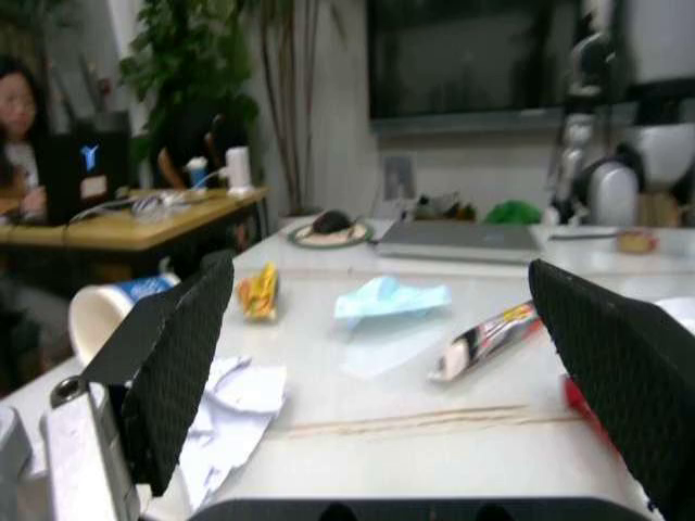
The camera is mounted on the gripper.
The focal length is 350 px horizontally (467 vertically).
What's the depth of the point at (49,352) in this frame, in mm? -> 1617 millimetres.
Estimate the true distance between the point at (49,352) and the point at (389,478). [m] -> 1.953 metres.
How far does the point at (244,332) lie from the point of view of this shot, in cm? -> 46.5 centimetres.
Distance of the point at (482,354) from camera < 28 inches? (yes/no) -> Yes.
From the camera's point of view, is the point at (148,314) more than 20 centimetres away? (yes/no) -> No.
